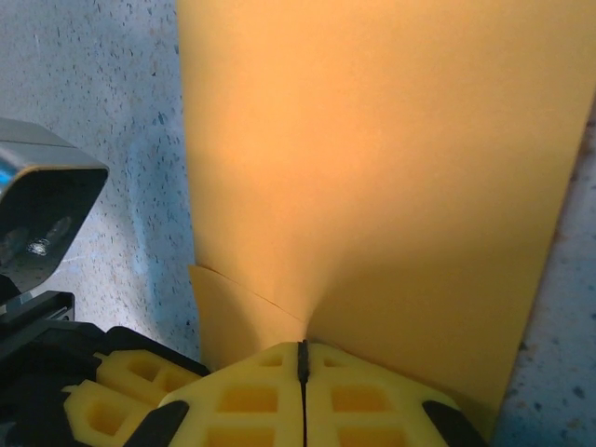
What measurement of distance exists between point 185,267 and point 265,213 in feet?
0.19

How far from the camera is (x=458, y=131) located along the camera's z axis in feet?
0.20

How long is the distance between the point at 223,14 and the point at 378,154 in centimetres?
6.3

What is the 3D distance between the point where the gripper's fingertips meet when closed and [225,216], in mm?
49

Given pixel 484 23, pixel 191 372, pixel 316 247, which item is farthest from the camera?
pixel 191 372

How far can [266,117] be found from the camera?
0.303 feet

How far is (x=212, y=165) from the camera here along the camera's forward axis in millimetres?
114

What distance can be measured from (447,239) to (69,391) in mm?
103

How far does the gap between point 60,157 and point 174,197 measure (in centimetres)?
5.0

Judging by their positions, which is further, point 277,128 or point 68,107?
point 68,107

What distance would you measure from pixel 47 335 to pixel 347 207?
0.10 meters

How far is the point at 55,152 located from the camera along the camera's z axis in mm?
90

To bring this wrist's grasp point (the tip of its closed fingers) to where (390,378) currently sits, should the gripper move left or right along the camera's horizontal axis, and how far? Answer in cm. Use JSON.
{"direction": "right", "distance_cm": 1.6}

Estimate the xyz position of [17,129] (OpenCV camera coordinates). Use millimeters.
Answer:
(-69, -24, 88)

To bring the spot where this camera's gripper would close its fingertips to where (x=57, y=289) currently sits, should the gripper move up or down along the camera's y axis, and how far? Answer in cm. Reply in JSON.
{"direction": "down", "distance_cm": 2.6}

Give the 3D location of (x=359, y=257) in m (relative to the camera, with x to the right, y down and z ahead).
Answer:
(0.013, 0.006, 0.078)

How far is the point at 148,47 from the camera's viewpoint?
0.13 m

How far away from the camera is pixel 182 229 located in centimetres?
13.6

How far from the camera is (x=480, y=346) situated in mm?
62

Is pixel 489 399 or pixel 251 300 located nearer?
pixel 489 399

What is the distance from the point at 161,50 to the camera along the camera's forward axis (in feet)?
0.41

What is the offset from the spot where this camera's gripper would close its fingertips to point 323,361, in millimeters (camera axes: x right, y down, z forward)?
(4, -5, -13)

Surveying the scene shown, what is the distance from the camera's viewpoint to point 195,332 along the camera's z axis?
14.4cm

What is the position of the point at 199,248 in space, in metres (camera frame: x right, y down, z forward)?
(-0.035, 0.007, 0.129)

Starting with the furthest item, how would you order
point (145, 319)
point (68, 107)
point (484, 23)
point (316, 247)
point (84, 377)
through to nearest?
point (68, 107) → point (145, 319) → point (84, 377) → point (316, 247) → point (484, 23)
